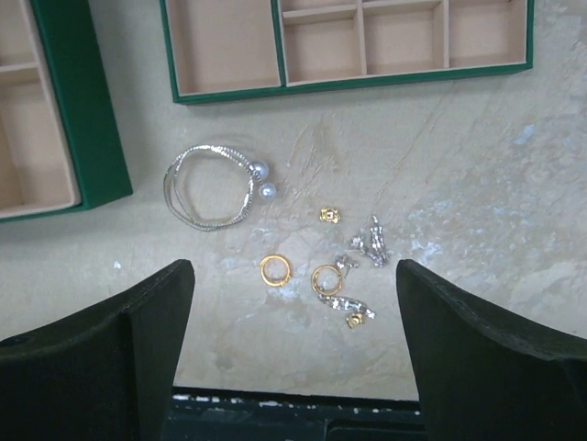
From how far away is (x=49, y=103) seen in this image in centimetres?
20.3

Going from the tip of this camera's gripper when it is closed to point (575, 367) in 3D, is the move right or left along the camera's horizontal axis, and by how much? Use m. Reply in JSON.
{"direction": "right", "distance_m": 0.038}

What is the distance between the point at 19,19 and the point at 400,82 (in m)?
0.240

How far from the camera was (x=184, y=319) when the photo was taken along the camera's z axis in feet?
0.450

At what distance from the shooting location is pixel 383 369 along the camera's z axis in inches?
11.85

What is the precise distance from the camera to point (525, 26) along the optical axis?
23.1 cm

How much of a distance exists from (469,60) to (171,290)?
0.763ft

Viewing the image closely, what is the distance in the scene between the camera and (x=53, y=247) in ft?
0.941

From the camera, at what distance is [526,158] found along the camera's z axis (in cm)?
26.5

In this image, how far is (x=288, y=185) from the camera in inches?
10.75

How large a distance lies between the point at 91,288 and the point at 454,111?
0.284m

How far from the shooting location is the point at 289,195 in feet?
0.901

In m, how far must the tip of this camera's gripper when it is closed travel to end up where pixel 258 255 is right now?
0.138

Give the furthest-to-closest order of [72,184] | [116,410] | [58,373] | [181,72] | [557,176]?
[557,176], [181,72], [72,184], [116,410], [58,373]

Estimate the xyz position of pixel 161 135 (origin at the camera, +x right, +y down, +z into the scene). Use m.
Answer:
(-0.088, -0.057, 0.268)

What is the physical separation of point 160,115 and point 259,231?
101 mm

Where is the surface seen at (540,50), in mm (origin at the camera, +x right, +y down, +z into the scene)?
(157, -108, 251)

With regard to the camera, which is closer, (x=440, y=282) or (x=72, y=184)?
(x=440, y=282)

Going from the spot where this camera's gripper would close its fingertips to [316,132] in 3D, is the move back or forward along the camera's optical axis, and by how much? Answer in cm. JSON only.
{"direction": "forward", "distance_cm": 11.6}

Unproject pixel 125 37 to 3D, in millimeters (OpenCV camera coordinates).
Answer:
(-108, -117, 256)

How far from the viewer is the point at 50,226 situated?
11.17 inches

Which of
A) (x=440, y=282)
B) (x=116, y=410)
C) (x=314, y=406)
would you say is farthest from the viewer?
(x=314, y=406)

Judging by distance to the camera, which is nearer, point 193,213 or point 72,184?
point 72,184

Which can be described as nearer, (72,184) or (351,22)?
(72,184)

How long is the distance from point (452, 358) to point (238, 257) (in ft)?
0.674

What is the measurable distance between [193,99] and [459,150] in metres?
0.174

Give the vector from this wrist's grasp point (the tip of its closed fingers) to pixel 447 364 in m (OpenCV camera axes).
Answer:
(0.038, 0.018, -0.051)
